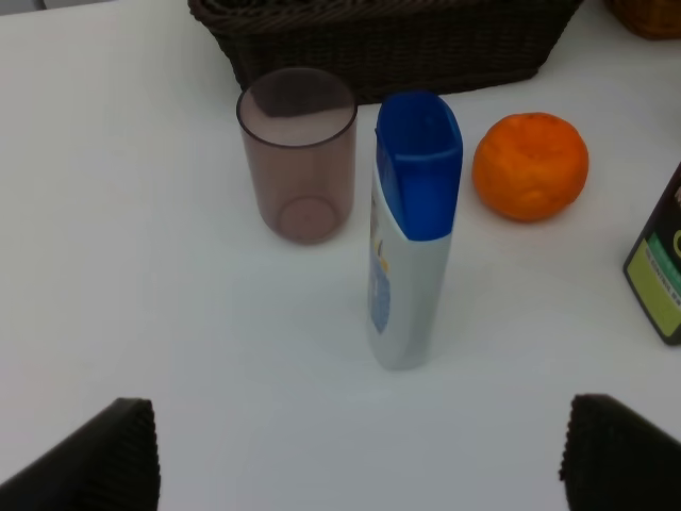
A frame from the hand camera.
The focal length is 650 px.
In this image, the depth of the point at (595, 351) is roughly 15.4 inches.
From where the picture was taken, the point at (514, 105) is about 20.4 inches away.
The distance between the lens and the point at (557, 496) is 13.5 inches.
